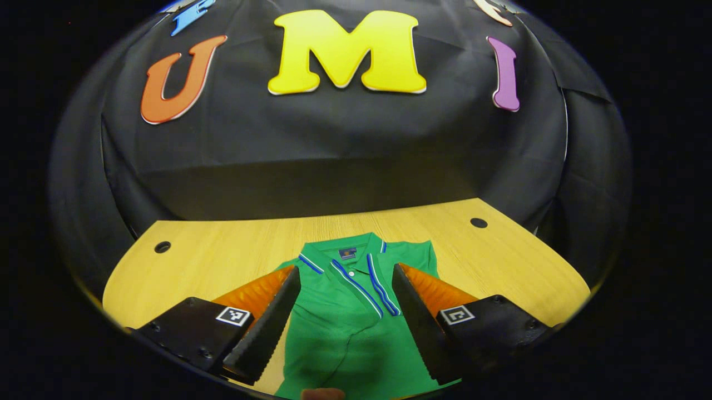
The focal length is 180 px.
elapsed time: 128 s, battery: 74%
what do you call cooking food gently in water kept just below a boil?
simmering
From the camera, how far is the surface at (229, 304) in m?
Looks like 0.065 m.
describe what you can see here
a two-fingered gripper is reaching over a light wooden table with a green collared shirt on it, in front of a black backdrop with big colorful letters.
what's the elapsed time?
the elapsed time is 128 seconds.
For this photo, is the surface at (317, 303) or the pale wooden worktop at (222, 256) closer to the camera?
Looks like the surface at (317, 303).
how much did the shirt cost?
i can't tell the price of the shirt from a photo.
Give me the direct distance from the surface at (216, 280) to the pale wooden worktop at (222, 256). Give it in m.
Looks like 0.071 m.
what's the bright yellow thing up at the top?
it's a big letter m.
